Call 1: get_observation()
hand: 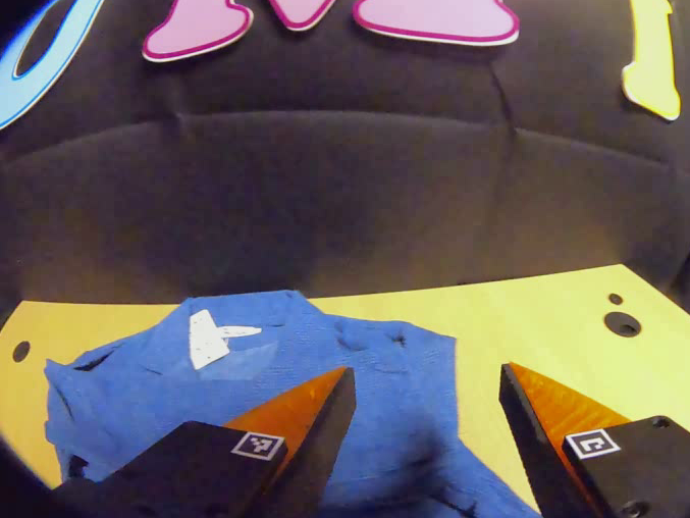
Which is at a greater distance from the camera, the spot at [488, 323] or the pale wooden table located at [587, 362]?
spot at [488, 323]

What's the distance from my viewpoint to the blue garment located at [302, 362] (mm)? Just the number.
275

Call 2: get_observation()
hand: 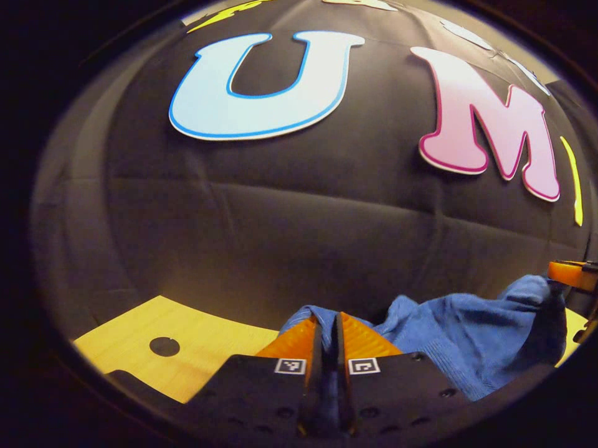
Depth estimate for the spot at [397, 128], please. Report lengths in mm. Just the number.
206

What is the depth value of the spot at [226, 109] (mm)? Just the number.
228

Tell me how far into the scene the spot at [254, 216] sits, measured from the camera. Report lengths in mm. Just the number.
251

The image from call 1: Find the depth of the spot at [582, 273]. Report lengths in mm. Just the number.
398

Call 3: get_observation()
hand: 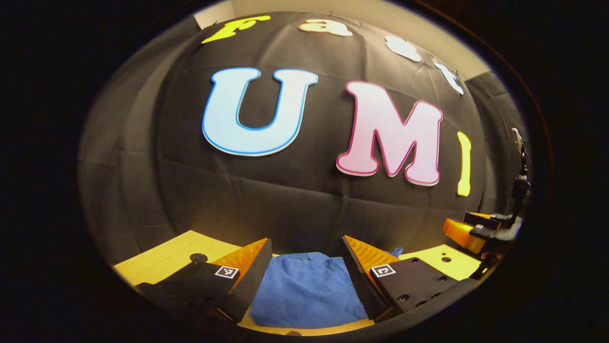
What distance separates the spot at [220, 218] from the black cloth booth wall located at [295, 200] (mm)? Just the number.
241

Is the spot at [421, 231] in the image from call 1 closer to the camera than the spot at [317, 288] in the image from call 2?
No

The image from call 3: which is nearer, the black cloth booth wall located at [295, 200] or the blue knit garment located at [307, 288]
blue knit garment

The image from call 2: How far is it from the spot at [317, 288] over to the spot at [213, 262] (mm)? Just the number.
157

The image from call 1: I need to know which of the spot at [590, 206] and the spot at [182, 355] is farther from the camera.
spot at [590, 206]

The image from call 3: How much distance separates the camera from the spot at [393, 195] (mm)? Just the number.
376

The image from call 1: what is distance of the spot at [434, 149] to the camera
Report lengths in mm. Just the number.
306

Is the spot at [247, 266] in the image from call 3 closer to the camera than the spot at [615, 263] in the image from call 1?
Yes

